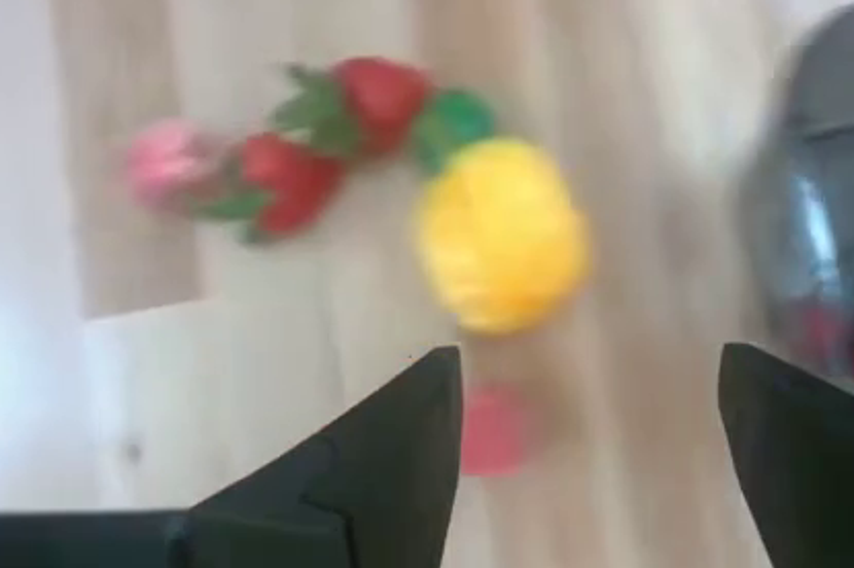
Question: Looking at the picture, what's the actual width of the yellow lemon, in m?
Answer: 0.046 m

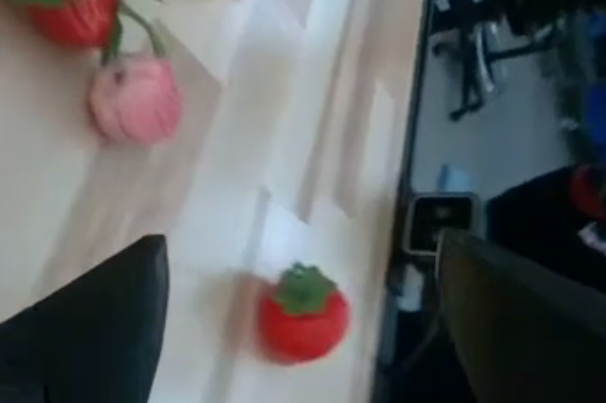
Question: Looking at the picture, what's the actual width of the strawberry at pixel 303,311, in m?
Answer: 0.042 m

